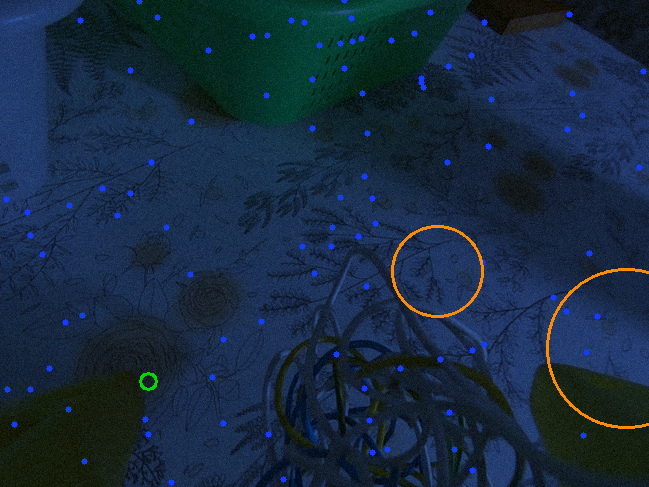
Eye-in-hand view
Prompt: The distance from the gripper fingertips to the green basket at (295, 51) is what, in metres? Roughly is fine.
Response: 0.17 meters.

